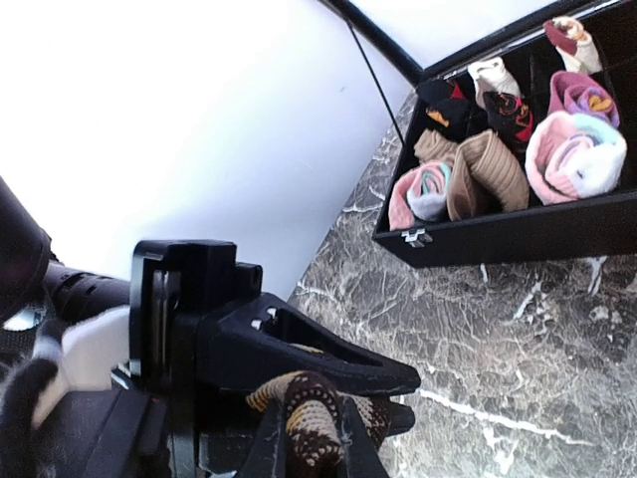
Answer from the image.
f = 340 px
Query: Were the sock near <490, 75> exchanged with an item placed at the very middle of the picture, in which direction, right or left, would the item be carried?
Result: right
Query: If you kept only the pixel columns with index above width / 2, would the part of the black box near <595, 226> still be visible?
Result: yes
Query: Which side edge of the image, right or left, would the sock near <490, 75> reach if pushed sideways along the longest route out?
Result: left
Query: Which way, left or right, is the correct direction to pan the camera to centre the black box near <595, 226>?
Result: right
